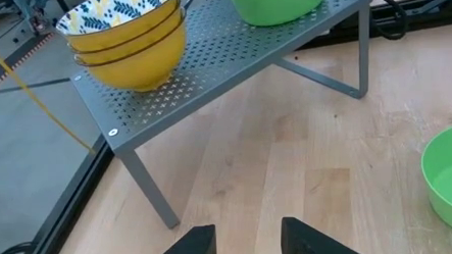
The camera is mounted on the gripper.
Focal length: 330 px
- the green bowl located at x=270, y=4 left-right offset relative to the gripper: right by 1.8 inches
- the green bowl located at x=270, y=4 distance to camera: 13.0 inches
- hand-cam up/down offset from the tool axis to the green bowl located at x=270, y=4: up by 4.0 inches
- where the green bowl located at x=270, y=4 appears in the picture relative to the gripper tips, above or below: above
